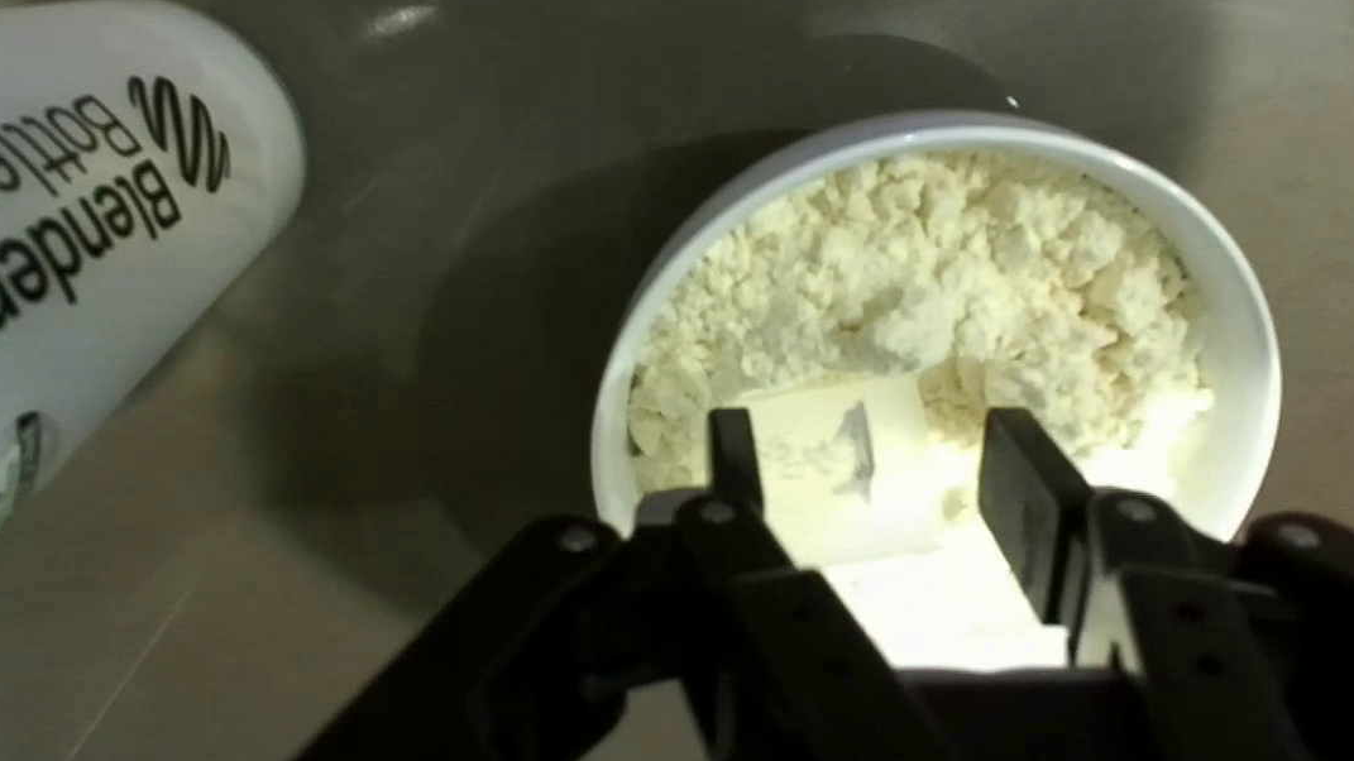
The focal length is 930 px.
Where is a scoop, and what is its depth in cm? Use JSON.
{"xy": [838, 431], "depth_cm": 21.2}
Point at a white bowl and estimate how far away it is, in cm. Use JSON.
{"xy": [1221, 459], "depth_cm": 22.5}
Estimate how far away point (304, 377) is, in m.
0.283
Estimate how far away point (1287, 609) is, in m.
0.115
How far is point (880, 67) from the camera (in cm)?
24.6
